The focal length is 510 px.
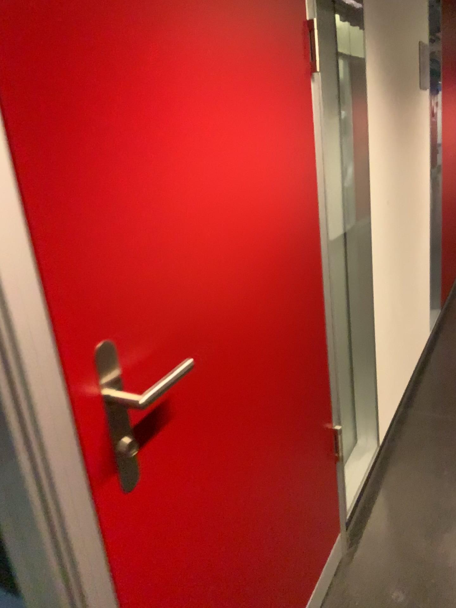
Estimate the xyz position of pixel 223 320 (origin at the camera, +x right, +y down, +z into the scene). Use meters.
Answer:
(-0.01, 0.04, 0.97)

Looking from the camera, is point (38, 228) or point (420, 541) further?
point (420, 541)

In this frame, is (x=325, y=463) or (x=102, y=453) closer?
(x=102, y=453)

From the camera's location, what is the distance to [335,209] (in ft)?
5.99

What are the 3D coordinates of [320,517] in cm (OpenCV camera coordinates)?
(28, 67, 154)

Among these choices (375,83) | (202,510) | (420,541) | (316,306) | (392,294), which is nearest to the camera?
(202,510)

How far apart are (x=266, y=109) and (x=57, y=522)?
2.85 ft

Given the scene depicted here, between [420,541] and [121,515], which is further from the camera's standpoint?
[420,541]

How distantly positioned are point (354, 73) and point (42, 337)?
5.06 ft

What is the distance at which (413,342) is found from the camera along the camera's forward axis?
9.13 ft

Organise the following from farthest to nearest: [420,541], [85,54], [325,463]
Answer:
[420,541] → [325,463] → [85,54]

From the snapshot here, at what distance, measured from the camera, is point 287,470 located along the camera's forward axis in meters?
1.29

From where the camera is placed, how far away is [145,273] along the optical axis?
76cm

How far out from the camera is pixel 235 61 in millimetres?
959

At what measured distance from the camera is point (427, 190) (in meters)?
2.77

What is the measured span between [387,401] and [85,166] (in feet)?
6.33

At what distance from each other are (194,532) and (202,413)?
216mm

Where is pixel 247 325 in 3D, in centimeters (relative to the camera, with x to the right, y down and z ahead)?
(4, 6, 106)

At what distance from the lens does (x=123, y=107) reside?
2.29 ft

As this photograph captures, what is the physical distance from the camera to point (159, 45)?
2.50ft

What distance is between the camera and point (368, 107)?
183 centimetres

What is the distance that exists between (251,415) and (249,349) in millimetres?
149

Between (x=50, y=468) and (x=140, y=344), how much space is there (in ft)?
0.70
